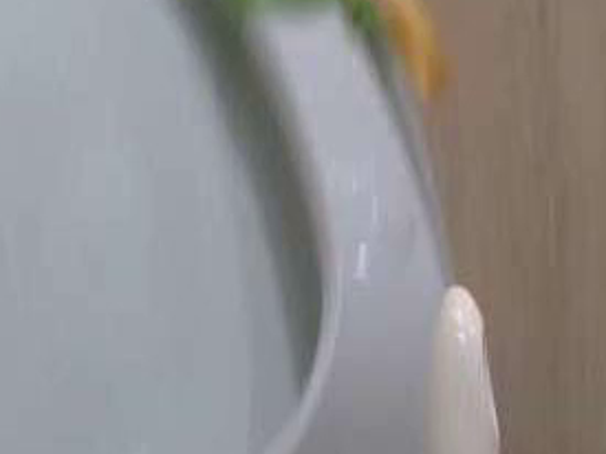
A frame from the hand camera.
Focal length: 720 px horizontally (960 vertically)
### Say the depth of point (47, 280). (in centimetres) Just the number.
35.5

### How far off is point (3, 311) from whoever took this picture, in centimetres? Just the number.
34.0

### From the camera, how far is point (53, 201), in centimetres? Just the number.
36.9

